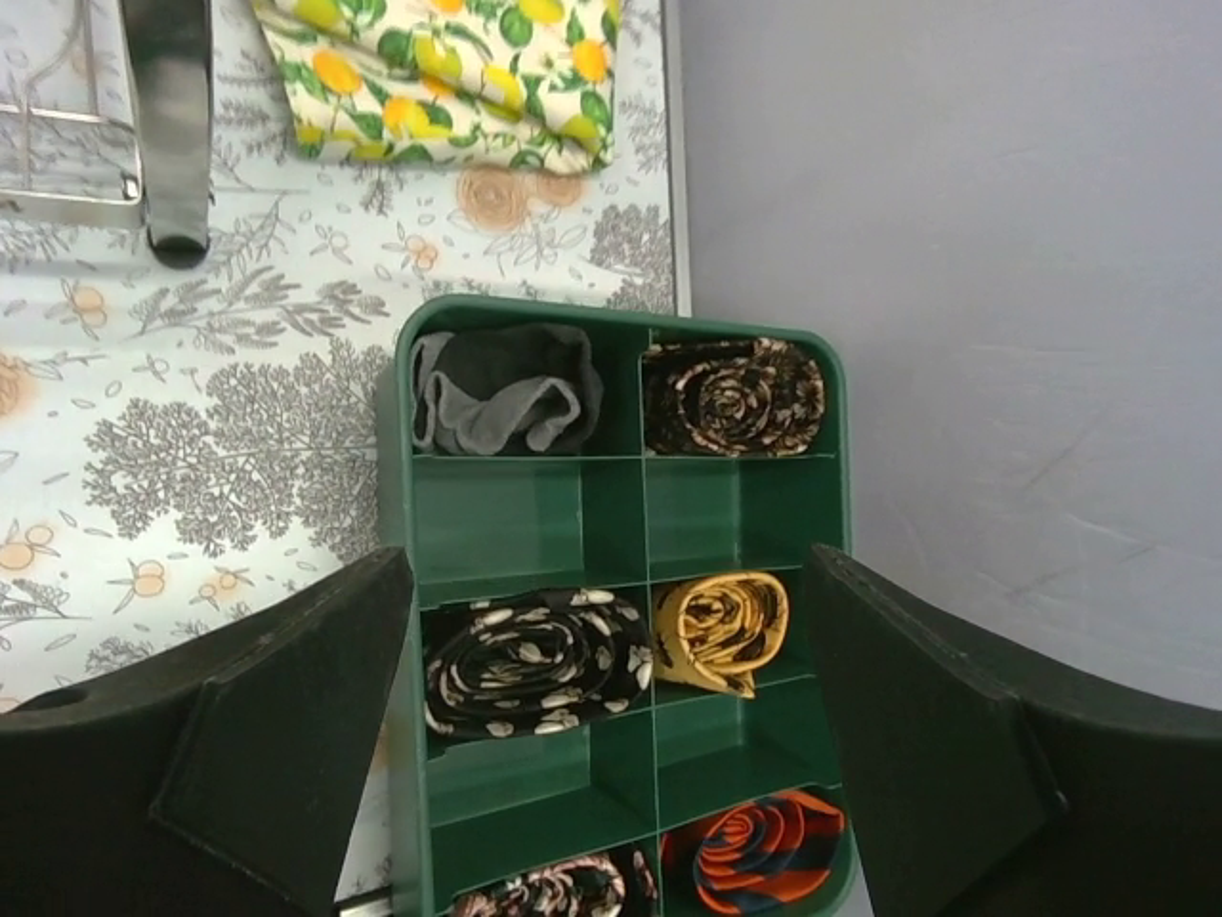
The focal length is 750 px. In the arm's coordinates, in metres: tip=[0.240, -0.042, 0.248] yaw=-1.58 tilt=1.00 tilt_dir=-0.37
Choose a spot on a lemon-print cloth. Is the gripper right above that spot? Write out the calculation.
Lemon-print cloth: pixel (401, 81)
Spot straight below the gripper: (407, 528)
Offset right in the picture ≈ 0.008 m
Offset up in the picture ≈ 0.211 m
Picture right, in the arm's axes = (cos(yaw), sin(yaw)) = (cos(-1.58), sin(-1.58)) = (-0.009, -1.000)
Picture up, in the arm's axes = (-sin(yaw), cos(yaw)) = (1.000, -0.009)
Move = offset right × picture right + offset up × picture up = 0.008 × (-0.009, -1.000) + 0.211 × (1.000, -0.009) = (0.211, -0.010) m
Goal = tip + move = (0.240, -0.042) + (0.211, -0.010) = (0.451, -0.052) m
Distance to move = √(0.211² + (-0.010)²) = 0.211 m
Lined up (within 0.02 m)? 0.211 ≥ 0.02, so no
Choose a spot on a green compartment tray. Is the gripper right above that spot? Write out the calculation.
Green compartment tray: pixel (625, 520)
Spot straight below the gripper: (407, 528)
Offset right in the picture ≈ 0.113 m
Offset up in the picture ≈ 0.001 m
Picture right, in the arm's axes = (cos(yaw), sin(yaw)) = (cos(-1.58), sin(-1.58)) = (-0.009, -1.000)
Picture up, in the arm's axes = (-sin(yaw), cos(yaw)) = (1.000, -0.009)
Move = offset right × picture right + offset up × picture up = 0.113 × (-0.009, -1.000) + 0.001 × (1.000, -0.009) = (0.000, -0.113) m
Goal = tip + move = (0.240, -0.042) + (0.000, -0.113) = (0.240, -0.155) m
Distance to move = √(0.000² + (-0.113)²) = 0.113 m
Lined up (within 0.02 m)? 0.113 ≥ 0.02, so no
